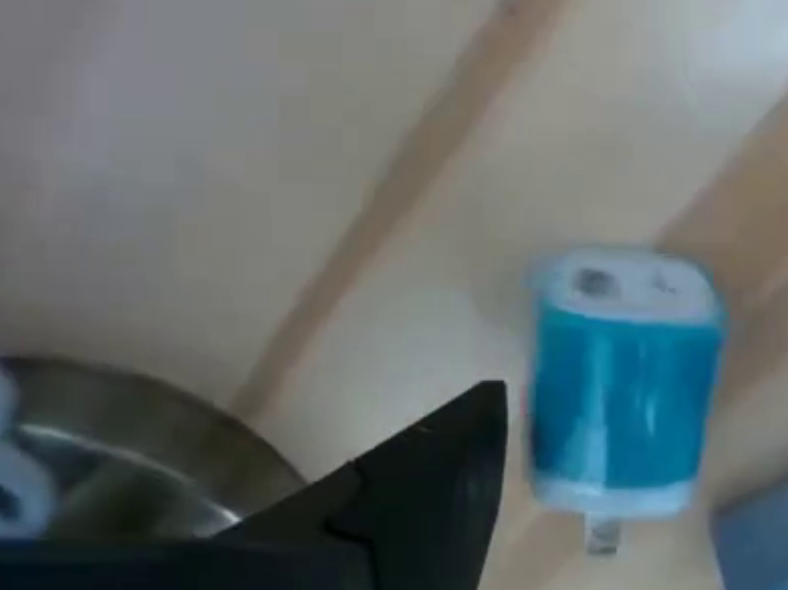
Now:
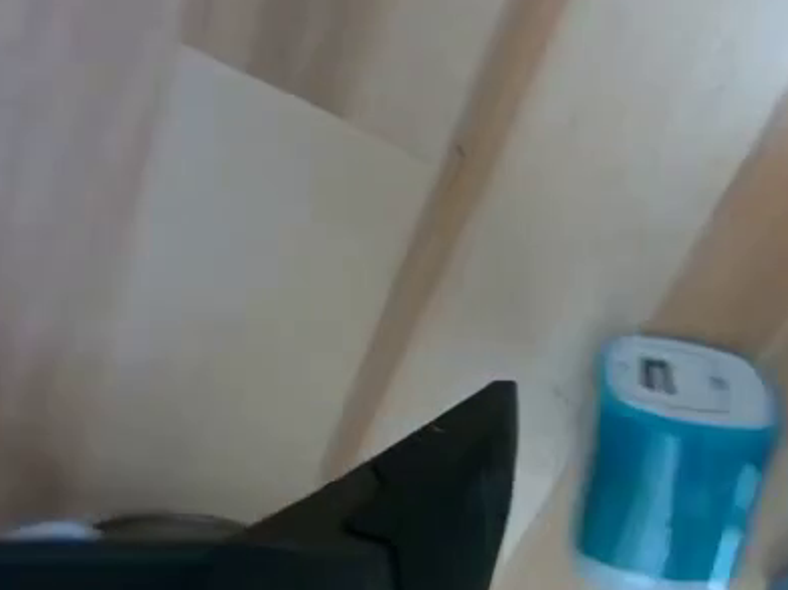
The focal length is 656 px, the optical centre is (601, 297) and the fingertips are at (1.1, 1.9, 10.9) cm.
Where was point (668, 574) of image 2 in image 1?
[620, 483]
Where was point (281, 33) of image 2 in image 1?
out of view
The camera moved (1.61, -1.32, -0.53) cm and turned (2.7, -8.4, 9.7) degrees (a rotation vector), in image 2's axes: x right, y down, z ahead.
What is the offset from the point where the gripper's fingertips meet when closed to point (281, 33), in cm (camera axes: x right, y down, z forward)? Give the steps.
In image 1: out of view, so can't triangulate
Depth ≈ 9.7 cm
Right of the camera = (x - centre x) × depth / focal length = (281 - 601) × 9.7 / 656 = -4.7 cm
Down from the camera = (y - centre y) × depth / focal length = (33 - 297) × 9.7 / 656 = -3.9 cm
Offset = (right, down, depth) - fingertips = (-4.7, -3.9, 9.7) - (1.1, 1.9, 10.9) = (-5.8, -5.8, -1.2) cm
Between the fingers? no
